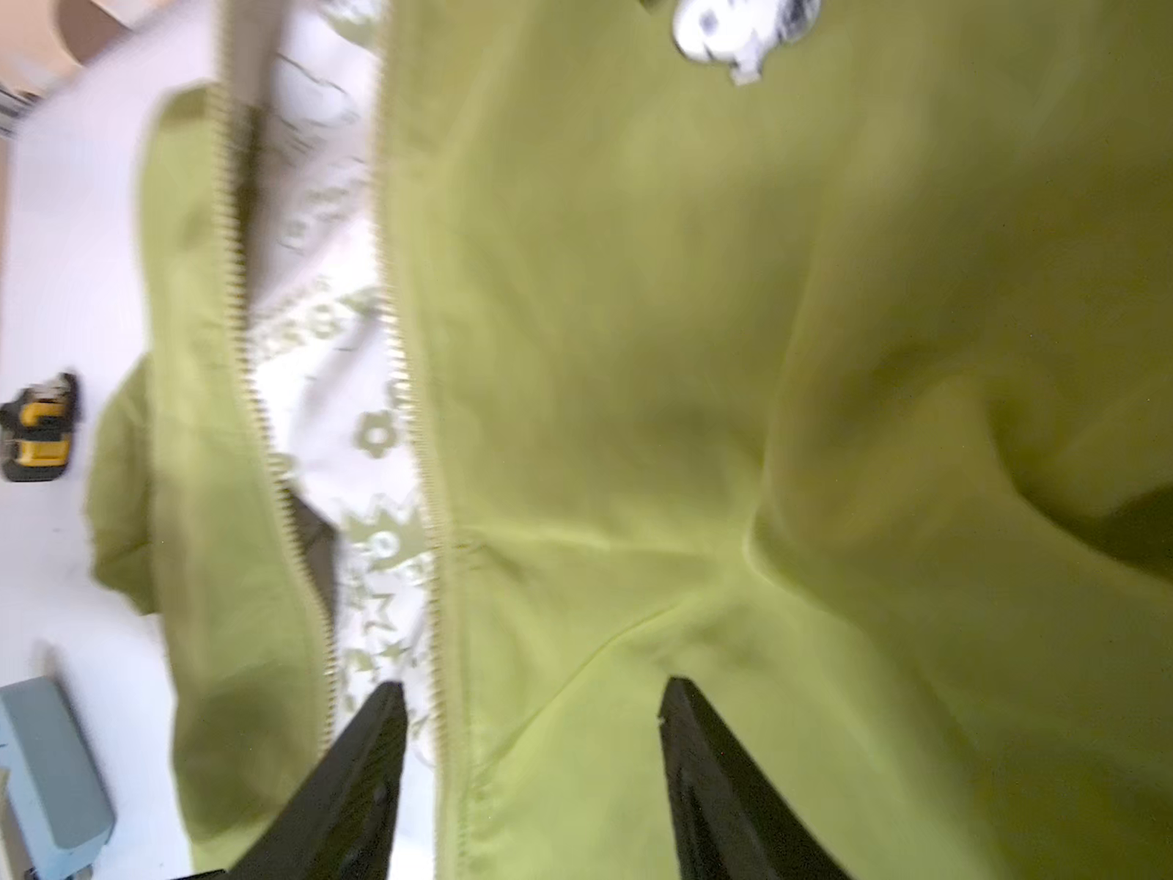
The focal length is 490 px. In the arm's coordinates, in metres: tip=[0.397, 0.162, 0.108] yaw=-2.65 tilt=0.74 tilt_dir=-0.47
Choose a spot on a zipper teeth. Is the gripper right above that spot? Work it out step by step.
Zipper teeth: at (220, 99)
Going straight down, the gripper lands at: (637, 616)
Offset right in the image: about -0.130 m
Offset up in the image: about 0.172 m
Image right, in the arm's axes = (cos(yaw), sin(yaw)) = (cos(-2.65), sin(-2.65)) = (-0.882, -0.472)
Image up, in the arm's axes = (-sin(yaw), cos(yaw)) = (0.472, -0.882)
Move = offset right * image right + offset up * image up = -0.130 * (-0.882, -0.472) + 0.172 * (0.472, -0.882) = (0.196, -0.090) m
New position = tip + move = (0.397, 0.162) + (0.196, -0.090) = (0.593, 0.072) m
Distance to move = sqrt(0.196^2 + (-0.090)^2) = 0.216 m
Lined up (within 0.02 m)? 0.216 >= 0.02, so no
